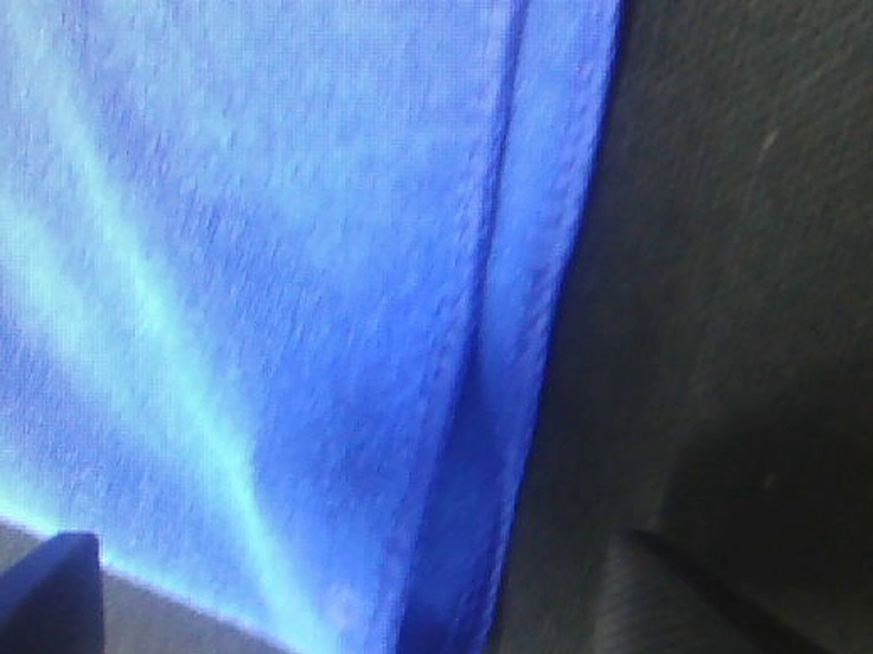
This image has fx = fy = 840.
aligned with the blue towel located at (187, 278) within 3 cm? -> No.
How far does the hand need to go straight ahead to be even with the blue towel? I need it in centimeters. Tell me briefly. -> About 5.7 cm along the axis.
